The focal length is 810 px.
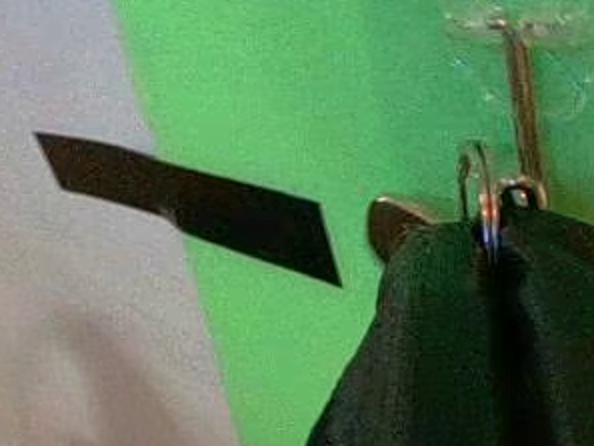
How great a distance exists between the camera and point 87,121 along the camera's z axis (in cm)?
20.3

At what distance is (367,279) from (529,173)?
0.047m

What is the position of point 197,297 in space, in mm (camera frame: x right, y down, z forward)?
(-23, 17, 201)

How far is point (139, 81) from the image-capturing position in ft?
0.567

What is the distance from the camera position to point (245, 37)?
13.5 centimetres

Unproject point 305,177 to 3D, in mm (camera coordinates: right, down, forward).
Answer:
(2, -8, 142)

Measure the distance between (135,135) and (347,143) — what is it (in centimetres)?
7.3

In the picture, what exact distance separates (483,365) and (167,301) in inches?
5.92

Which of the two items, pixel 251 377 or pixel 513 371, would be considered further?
pixel 251 377

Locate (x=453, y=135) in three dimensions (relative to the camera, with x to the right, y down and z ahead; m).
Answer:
(0.022, -0.012, 0.111)

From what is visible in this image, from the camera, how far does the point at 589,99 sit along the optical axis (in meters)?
0.092

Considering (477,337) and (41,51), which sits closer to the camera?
(477,337)

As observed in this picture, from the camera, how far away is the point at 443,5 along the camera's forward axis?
101mm

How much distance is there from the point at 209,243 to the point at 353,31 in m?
0.080

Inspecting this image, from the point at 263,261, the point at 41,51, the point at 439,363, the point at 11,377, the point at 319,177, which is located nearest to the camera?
the point at 439,363

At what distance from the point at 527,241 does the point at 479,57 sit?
0.025m

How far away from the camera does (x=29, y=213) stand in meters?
0.265

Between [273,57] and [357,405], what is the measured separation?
75 mm

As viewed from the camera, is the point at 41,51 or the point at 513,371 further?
the point at 41,51

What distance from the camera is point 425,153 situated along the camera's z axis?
11.6 cm

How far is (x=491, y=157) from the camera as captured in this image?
10.7cm

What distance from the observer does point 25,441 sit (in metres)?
0.419

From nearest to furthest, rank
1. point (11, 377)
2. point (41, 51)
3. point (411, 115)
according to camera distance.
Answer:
point (411, 115) → point (41, 51) → point (11, 377)
